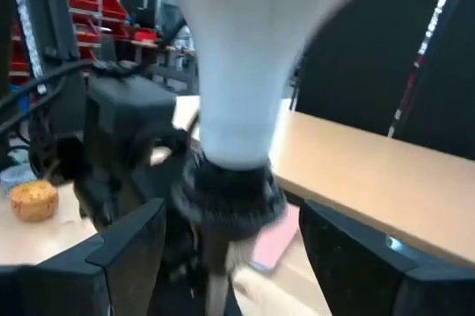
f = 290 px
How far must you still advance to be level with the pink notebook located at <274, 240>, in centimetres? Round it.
roughly 26 centimetres
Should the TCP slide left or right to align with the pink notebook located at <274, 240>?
right
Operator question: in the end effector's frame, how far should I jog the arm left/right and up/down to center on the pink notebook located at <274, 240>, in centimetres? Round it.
9 centimetres to the right, 21 centimetres down
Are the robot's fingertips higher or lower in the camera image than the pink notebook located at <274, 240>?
higher
